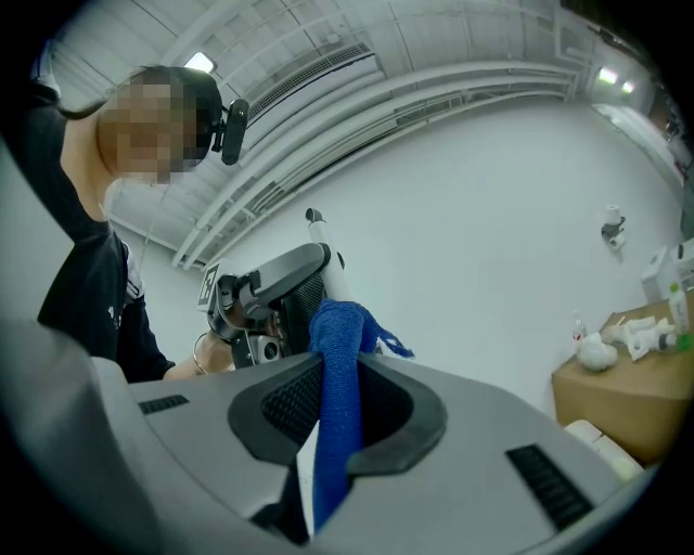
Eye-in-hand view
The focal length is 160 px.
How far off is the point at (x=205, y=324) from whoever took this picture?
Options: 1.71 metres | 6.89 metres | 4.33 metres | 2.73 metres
1.71 metres
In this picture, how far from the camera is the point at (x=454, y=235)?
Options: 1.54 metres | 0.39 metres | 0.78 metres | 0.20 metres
0.78 metres
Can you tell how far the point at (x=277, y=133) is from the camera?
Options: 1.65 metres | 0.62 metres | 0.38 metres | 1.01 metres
1.01 metres
